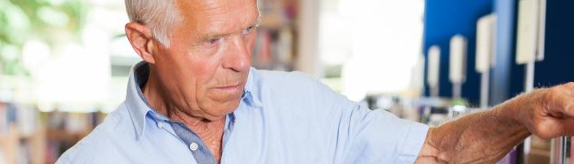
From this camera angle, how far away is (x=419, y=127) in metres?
1.55

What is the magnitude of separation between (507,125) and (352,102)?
0.38 metres

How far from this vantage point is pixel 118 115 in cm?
160

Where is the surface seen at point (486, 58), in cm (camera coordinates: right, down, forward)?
(77, -9, 324)

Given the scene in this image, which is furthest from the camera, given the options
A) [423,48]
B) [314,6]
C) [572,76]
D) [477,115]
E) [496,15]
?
[314,6]

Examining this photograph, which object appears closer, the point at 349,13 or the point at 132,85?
the point at 132,85

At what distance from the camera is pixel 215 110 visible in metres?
1.51

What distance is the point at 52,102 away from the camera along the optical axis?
28.9 ft

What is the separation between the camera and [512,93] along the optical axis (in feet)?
9.63

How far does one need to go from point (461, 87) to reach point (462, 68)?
69 centimetres

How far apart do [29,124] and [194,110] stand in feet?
18.8

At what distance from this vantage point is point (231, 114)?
160cm

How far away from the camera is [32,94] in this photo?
8.94 metres

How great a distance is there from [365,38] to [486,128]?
8.02 metres

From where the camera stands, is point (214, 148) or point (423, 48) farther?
point (423, 48)

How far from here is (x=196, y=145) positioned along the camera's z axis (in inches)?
61.3

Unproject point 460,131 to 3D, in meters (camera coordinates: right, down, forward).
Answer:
(0.30, 0.09, 1.46)

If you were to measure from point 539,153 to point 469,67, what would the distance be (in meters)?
2.66

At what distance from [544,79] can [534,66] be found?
0.06 metres

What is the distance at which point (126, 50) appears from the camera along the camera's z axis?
8788mm

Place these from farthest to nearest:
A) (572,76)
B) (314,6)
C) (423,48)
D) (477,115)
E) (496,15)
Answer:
(314,6), (423,48), (496,15), (572,76), (477,115)

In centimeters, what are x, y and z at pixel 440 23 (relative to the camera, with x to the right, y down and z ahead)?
(97, -37, 531)

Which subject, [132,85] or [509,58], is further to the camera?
[509,58]
